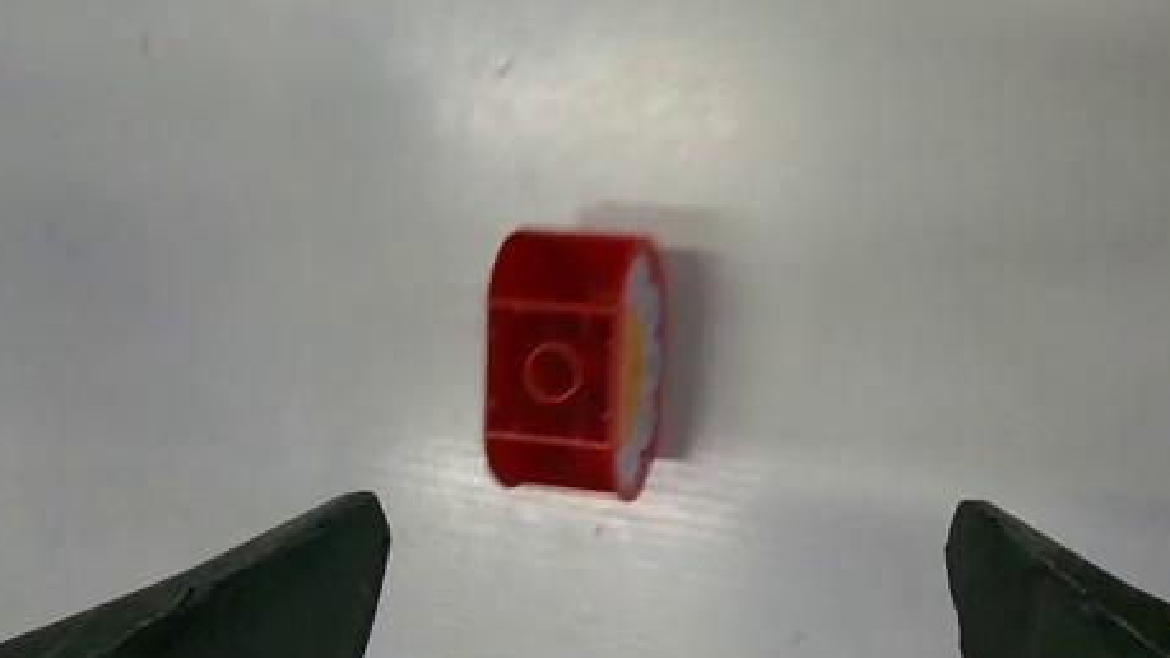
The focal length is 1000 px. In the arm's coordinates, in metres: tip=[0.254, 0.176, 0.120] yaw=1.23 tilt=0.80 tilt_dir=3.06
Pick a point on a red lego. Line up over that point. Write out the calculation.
Red lego: at (579, 363)
Where the gripper would land: (789, 430)
Gap right in the picture ≈ -0.036 m
Gap up in the picture ≈ 0.019 m
Picture right, in the arm's axes = (cos(yaw), sin(yaw)) = (cos(1.23), sin(1.23)) = (0.334, 0.942)
Picture up, in the arm's axes = (-sin(yaw), cos(yaw)) = (-0.942, 0.334)
Move = gap right * picture right + gap up * picture up = -0.036 * (0.334, 0.942) + 0.019 * (-0.942, 0.334) = (-0.030, -0.028) m
Target = tip + move = (0.254, 0.176) + (-0.030, -0.028) = (0.224, 0.148) m
Distance to move = sqrt((-0.030)^2 + (-0.028)^2) = 0.041 m
Lined up already (within 0.02 m)? 0.041 >= 0.02, so no
